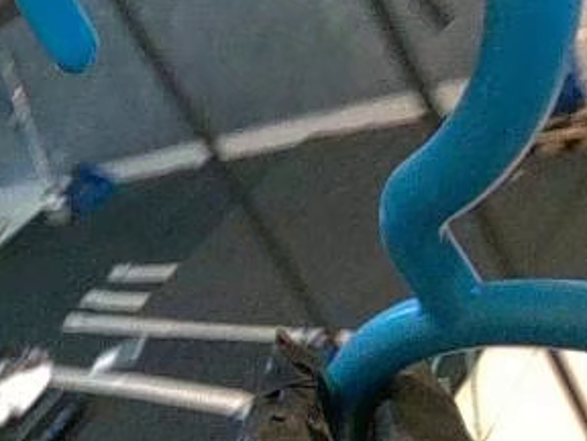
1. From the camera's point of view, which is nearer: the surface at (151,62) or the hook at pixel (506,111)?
the hook at pixel (506,111)
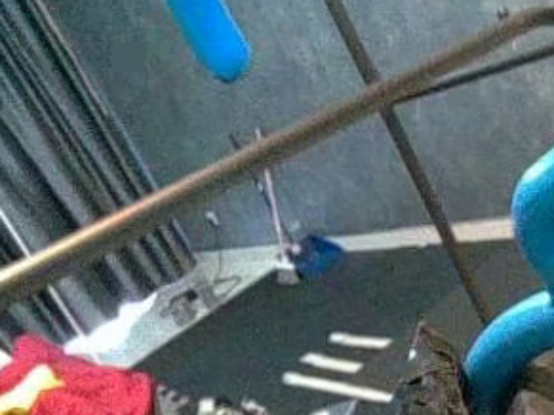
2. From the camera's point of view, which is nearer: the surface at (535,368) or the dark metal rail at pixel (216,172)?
the surface at (535,368)
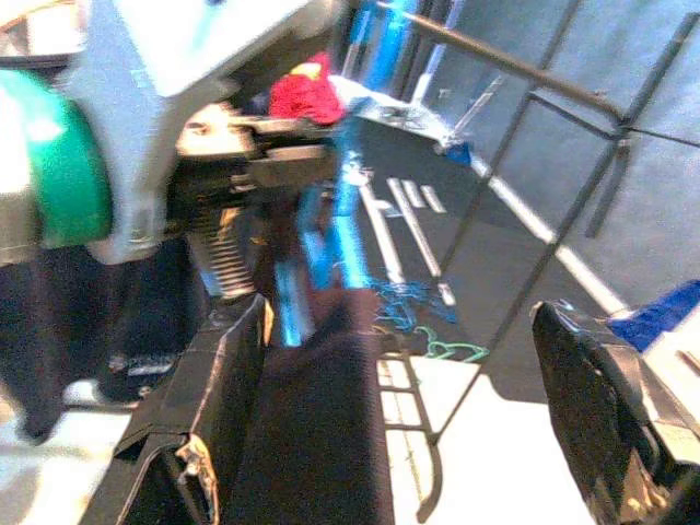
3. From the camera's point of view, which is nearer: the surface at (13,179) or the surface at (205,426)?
the surface at (205,426)
